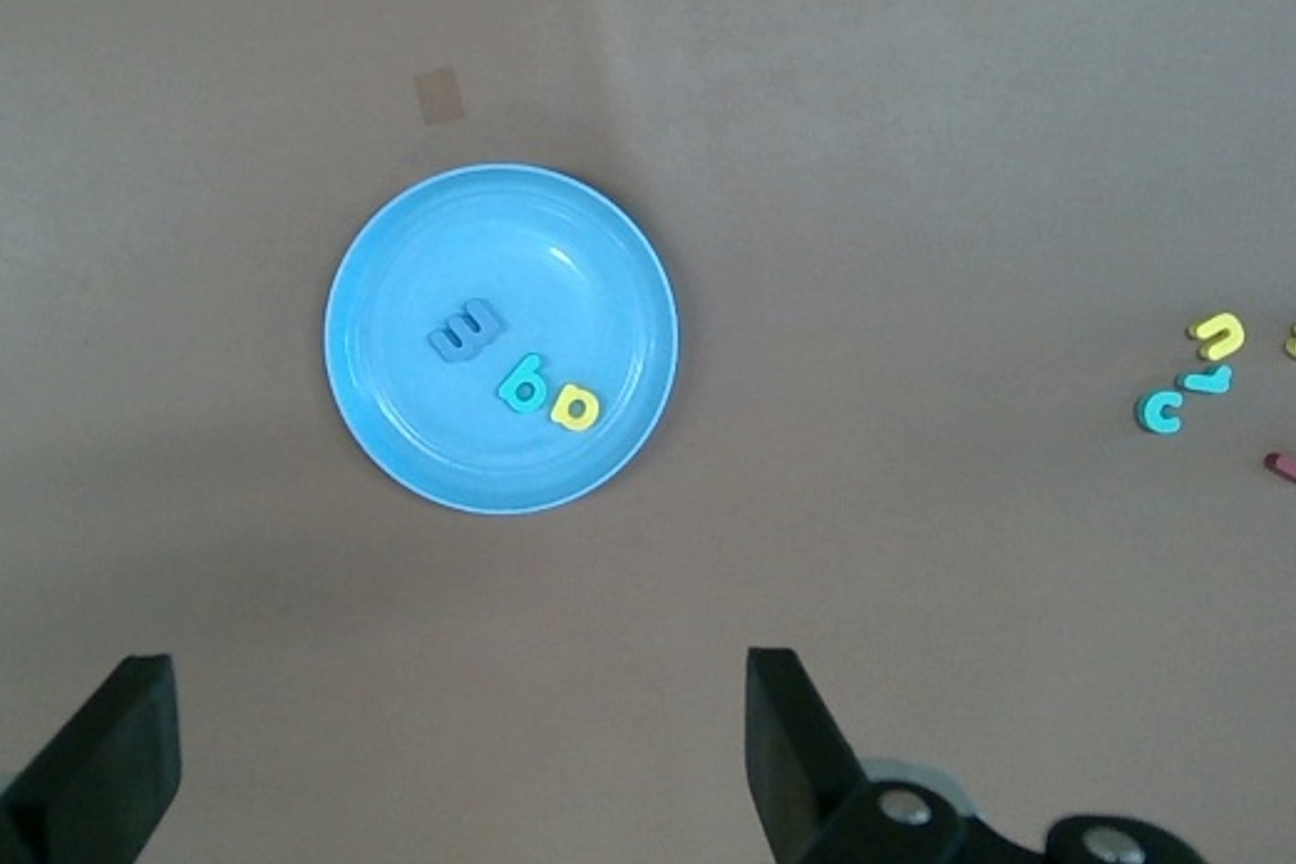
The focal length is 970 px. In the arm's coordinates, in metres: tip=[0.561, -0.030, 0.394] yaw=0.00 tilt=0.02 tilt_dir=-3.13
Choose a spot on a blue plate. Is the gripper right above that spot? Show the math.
Blue plate: at (500, 314)
Going straight down, the gripper lands at: (524, 352)
Error right in the image ≈ -0.013 m
Error up in the image ≈ 0.023 m
Image right, in the arm's axes = (cos(yaw), sin(yaw)) = (cos(0.00), sin(0.00)) = (1.000, 0.000)
Image up, in the arm's axes = (-sin(yaw), cos(yaw)) = (0.000, 1.000)
Move = error right × image right + error up × image up = -0.013 × (1.000, 0.000) + 0.023 × (0.000, 1.000) = (-0.013, 0.023) m
New position = tip + move = (0.561, -0.030) + (-0.013, 0.023) = (0.548, -0.007) m
Length of the move = √((-0.013)² + 0.023²) = 0.026 m
Lined up (within 0.02 m)? 0.026 ≥ 0.02, so no
